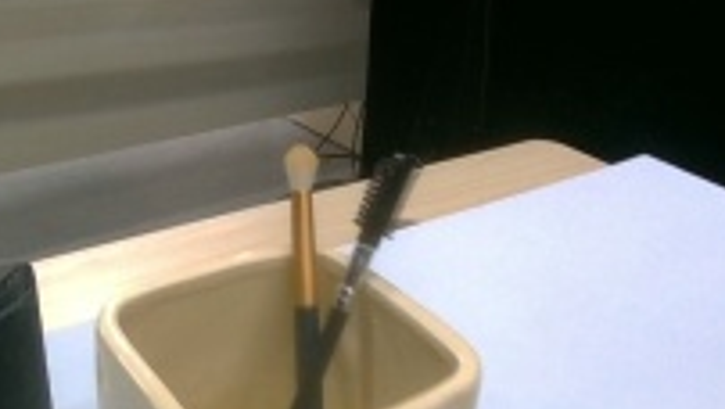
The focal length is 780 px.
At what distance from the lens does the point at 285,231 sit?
51.8 centimetres

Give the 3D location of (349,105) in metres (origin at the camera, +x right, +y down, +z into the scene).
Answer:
(-0.037, -0.266, 2.123)

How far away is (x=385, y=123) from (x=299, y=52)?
376 millimetres

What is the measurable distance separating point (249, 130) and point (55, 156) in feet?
2.300

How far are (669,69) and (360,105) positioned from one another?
1003mm

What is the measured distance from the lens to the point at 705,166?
120.5 centimetres

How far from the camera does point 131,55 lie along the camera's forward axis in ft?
4.972

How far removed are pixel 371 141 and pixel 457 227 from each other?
104.0 cm

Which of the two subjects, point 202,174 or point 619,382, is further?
point 202,174

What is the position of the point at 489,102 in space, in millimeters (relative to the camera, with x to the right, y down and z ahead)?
(255, -206, 1596)

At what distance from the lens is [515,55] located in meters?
1.510

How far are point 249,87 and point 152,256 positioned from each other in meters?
1.308

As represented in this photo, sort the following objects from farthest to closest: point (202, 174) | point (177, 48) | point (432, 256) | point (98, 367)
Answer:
point (202, 174)
point (177, 48)
point (432, 256)
point (98, 367)

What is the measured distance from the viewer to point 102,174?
1.800 m

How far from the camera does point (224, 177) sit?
1.992 meters

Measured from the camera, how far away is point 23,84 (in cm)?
139.1

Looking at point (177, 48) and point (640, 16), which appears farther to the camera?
point (177, 48)

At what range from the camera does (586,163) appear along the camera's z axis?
683 millimetres

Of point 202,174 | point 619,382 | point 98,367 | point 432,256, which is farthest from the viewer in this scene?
point 202,174

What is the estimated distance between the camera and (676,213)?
56.3cm

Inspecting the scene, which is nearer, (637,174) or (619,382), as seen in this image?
(619,382)

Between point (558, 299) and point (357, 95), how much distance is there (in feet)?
5.153

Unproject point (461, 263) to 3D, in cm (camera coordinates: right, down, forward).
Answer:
(5.8, 3.5, 46.4)
